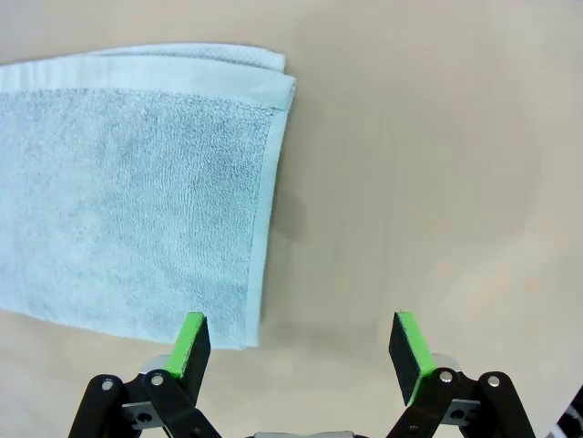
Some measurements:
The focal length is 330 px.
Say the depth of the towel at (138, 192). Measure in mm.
176 mm
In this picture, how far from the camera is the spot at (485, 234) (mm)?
203 mm
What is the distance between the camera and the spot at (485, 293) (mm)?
219 mm
